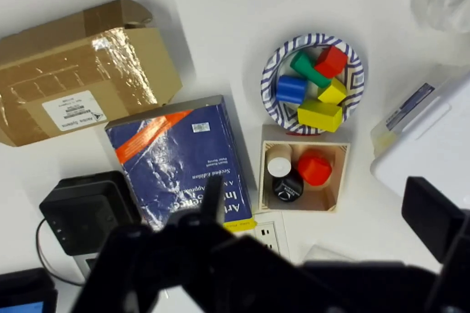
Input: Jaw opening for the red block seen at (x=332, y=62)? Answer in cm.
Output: I'd put it at 4.1 cm.
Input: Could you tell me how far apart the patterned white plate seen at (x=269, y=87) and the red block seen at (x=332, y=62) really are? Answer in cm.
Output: Straight line: 9.7 cm.
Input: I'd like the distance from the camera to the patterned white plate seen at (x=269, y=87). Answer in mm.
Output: Close to 496 mm.
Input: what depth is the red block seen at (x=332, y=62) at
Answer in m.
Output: Approximately 0.462 m.
